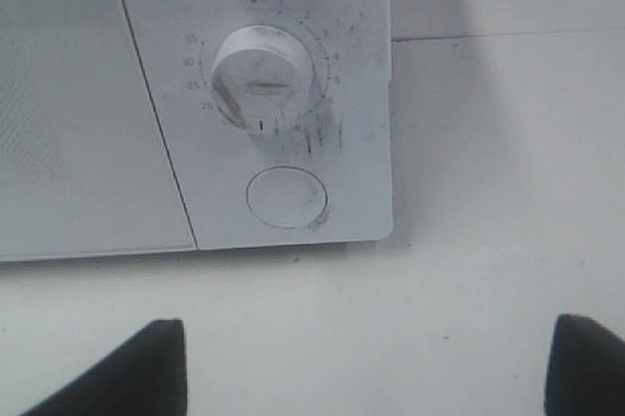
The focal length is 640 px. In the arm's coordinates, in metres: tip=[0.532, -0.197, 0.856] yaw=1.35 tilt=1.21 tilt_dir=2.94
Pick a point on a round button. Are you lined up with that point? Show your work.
Round button: pixel (286, 195)
Going straight down, the gripper lands: below the image
Gap right in the image ≈ -0.036 m
Gap up in the image ≈ 0.143 m
Image right, in the arm's axes = (cos(yaw), sin(yaw)) = (cos(1.35), sin(1.35)) = (0.219, 0.976)
Image up, in the arm's axes = (-sin(yaw), cos(yaw)) = (-0.976, 0.219)
Move = gap right * image right + gap up * image up = -0.036 * (0.219, 0.976) + 0.143 * (-0.976, 0.219) = (-0.147, -0.004) m
New position = tip + move = (0.532, -0.197) + (-0.147, -0.004) = (0.385, -0.201) m
Distance to move = sqrt((-0.147)^2 + (-0.004)^2) = 0.147 m
Lined up (within 0.02 m)? 0.147 >= 0.02, so no
